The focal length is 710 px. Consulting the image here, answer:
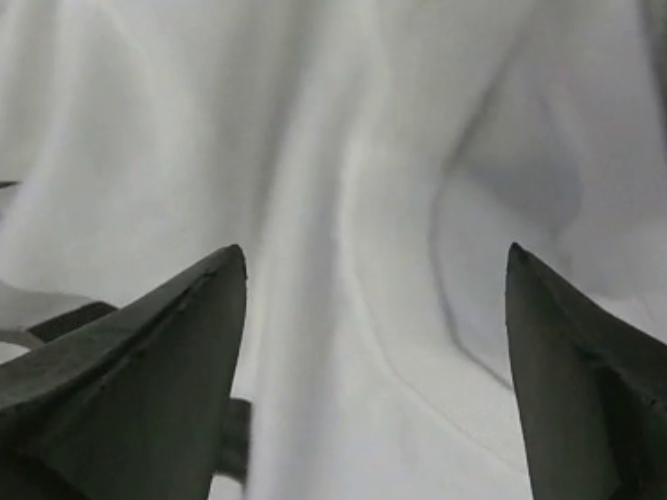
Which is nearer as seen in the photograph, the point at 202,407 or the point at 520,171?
the point at 202,407

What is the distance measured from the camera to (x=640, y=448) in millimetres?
63

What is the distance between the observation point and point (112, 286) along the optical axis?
0.236m

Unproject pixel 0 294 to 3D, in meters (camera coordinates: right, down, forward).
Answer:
(-0.109, 0.014, 0.245)

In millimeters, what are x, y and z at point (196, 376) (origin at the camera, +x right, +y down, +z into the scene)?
(-22, 20, 118)

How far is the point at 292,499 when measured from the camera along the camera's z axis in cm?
25.4

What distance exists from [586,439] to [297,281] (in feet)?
0.447

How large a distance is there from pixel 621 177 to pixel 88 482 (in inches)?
5.25

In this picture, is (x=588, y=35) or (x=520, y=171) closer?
(x=588, y=35)

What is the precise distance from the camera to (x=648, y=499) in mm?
62

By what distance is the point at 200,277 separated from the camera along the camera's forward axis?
12.6cm

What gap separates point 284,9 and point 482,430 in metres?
0.133

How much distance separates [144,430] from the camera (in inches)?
3.79

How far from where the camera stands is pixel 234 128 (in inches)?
7.68

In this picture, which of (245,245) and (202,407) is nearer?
(202,407)

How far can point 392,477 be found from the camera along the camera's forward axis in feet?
0.771

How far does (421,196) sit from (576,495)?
107 mm
